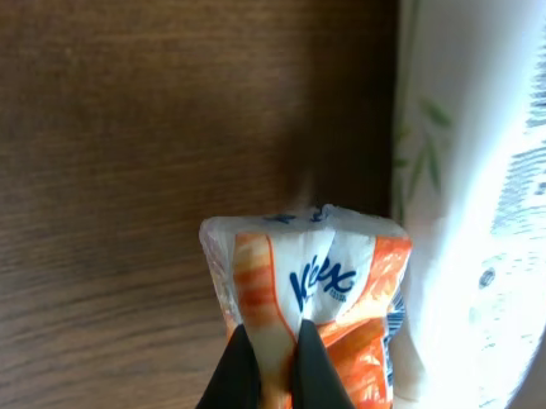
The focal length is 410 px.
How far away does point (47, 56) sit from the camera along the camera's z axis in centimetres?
10.5

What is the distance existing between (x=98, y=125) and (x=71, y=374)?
8.0 centimetres

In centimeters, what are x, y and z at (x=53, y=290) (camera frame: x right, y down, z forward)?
(-6.5, 2.6, 12.3)

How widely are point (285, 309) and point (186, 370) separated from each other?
0.069m

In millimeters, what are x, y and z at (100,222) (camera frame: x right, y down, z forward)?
(-50, 5, 121)

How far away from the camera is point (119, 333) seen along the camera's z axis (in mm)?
133

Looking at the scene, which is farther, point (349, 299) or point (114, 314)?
point (114, 314)

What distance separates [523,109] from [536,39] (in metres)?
0.015

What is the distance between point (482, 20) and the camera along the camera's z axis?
8.6cm

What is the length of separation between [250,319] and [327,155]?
0.206ft

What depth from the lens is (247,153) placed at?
0.413ft

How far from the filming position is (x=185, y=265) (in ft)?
0.431

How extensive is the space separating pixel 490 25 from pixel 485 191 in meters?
0.039

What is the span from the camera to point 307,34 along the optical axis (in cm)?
12.0

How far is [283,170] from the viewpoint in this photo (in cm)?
13.0

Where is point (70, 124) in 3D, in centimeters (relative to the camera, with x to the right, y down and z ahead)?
(-5.4, -2.2, 11.1)

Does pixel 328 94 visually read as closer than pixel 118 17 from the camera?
No

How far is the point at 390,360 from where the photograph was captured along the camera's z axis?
0.123 meters

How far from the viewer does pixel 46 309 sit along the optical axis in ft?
0.408

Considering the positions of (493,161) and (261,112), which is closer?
(493,161)

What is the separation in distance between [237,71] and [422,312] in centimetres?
8.6
